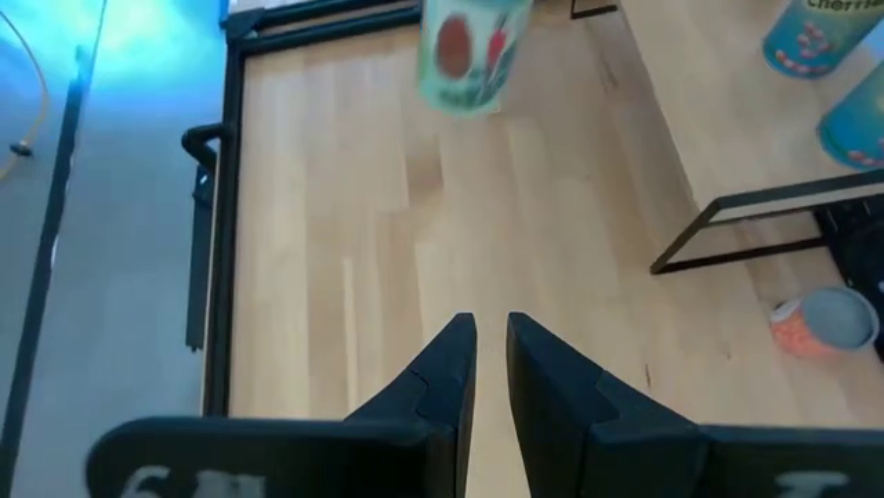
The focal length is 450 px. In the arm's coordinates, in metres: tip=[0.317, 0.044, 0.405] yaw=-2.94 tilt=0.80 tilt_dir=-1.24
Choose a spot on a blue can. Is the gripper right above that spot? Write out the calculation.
Blue can: at (851, 125)
Going straight down, the gripper lands at: (507, 434)
Error right in the image: about 0.294 m
Error up in the image: about 0.218 m
Image right, in the arm's axes = (cos(yaw), sin(yaw)) = (cos(-2.94), sin(-2.94)) = (-0.980, -0.200)
Image up, in the arm's axes = (-sin(yaw), cos(yaw)) = (0.200, -0.980)
Move = error right * image right + error up * image up = 0.294 * (-0.980, -0.200) + 0.218 * (0.200, -0.980) = (-0.245, -0.272) m
New position = tip + move = (0.317, 0.044) + (-0.245, -0.272) = (0.072, -0.228) m
Distance to move = sqrt((-0.245)^2 + (-0.272)^2) = 0.366 m
Lined up (within 0.02 m)? 0.366 >= 0.02, so no
